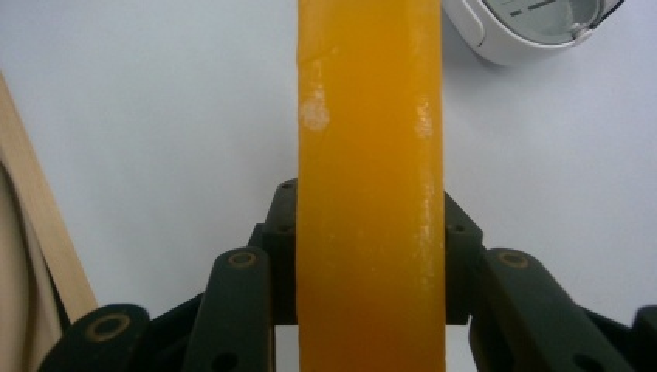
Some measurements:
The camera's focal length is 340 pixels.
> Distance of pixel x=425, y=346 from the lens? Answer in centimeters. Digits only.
6.8
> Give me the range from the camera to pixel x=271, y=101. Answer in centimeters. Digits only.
21.9
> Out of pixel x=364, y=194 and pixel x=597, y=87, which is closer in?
pixel x=364, y=194
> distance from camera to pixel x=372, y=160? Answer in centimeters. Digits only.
6.9
